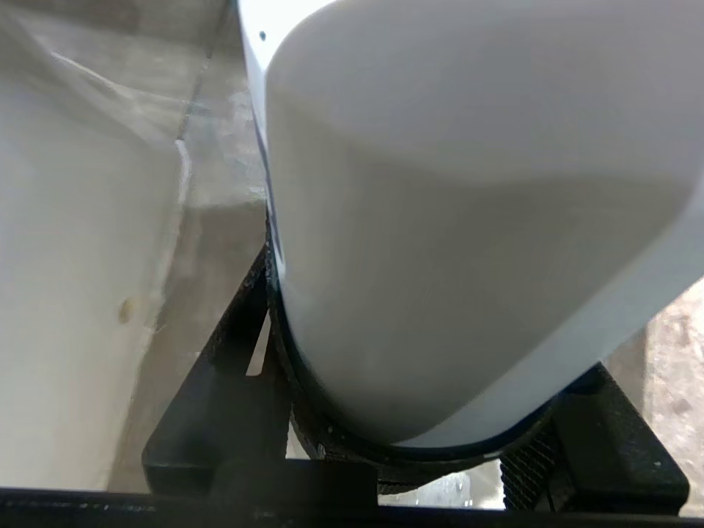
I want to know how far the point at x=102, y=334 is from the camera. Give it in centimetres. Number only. 27.0
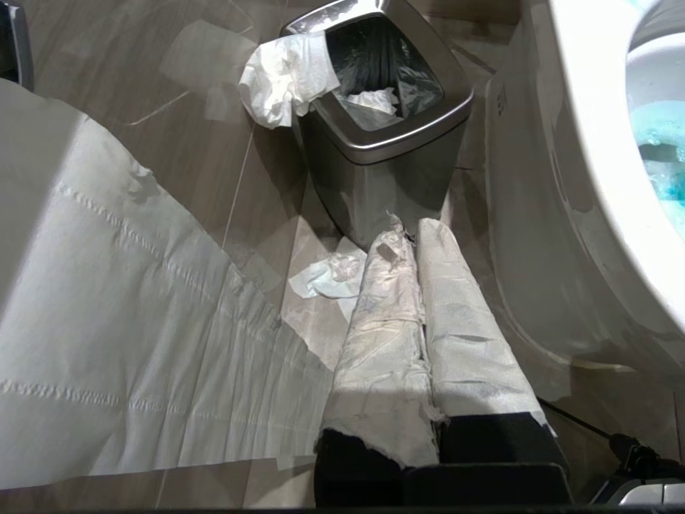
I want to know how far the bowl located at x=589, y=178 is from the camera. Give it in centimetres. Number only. 32.5
